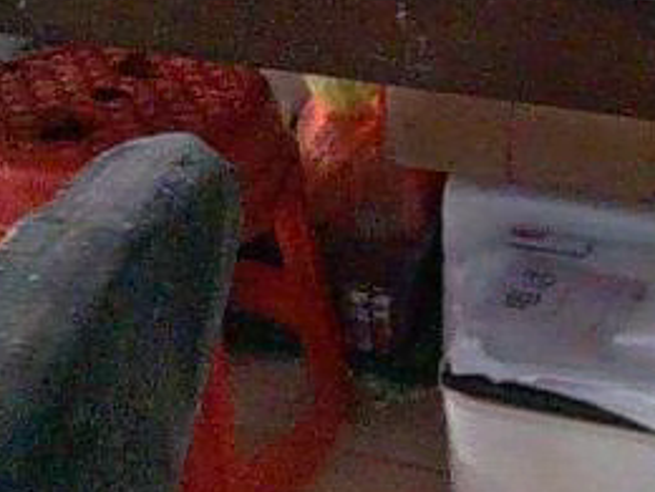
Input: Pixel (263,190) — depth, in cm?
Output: ~92.7 cm.
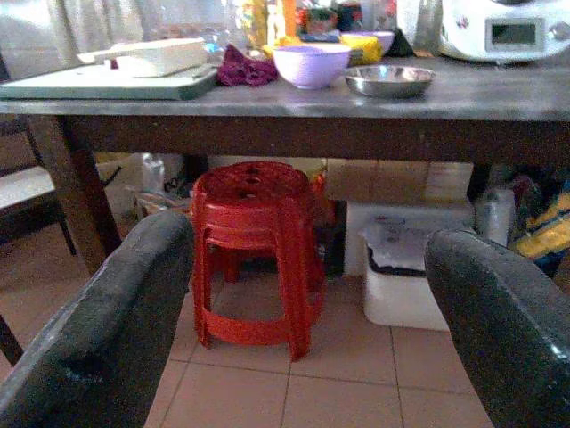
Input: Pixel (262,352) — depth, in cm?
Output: ~101.7 cm.
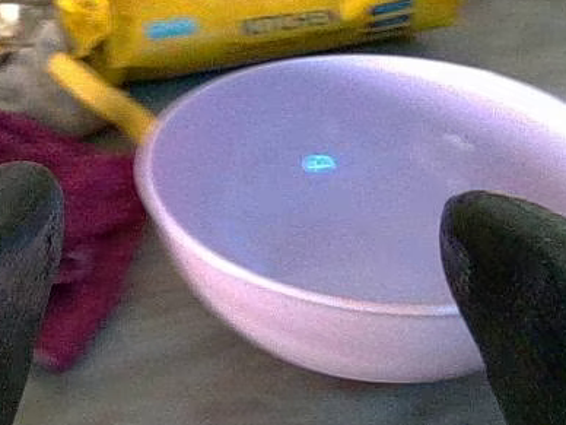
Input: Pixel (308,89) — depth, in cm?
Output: ~23.1 cm.
